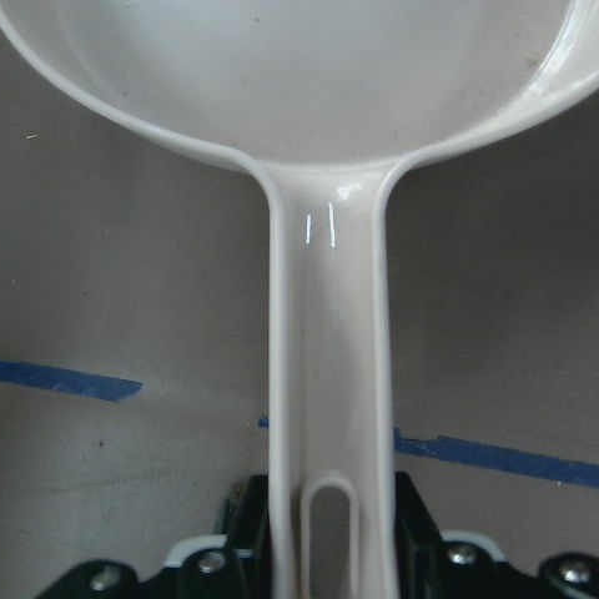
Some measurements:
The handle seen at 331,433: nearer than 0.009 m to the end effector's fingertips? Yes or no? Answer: No.
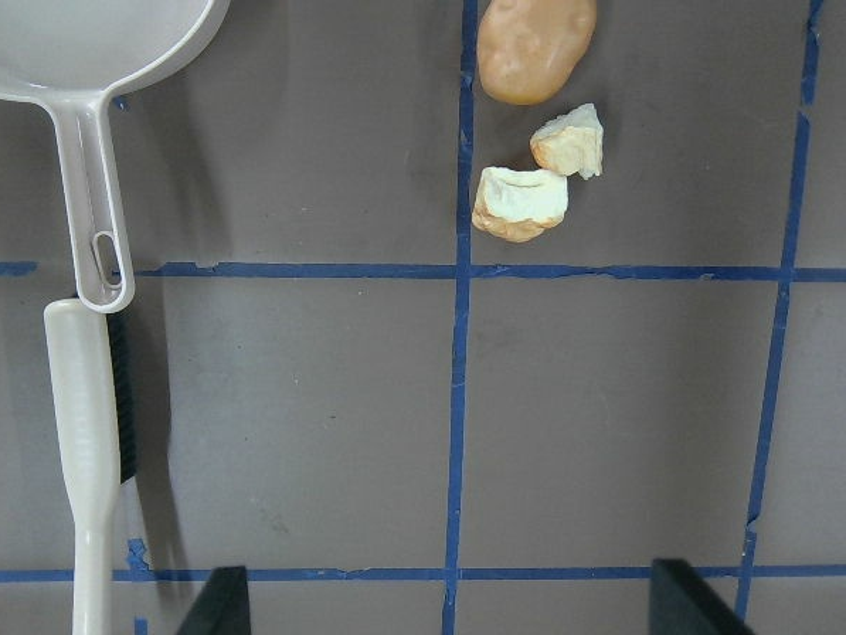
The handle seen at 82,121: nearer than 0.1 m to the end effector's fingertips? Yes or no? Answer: No.
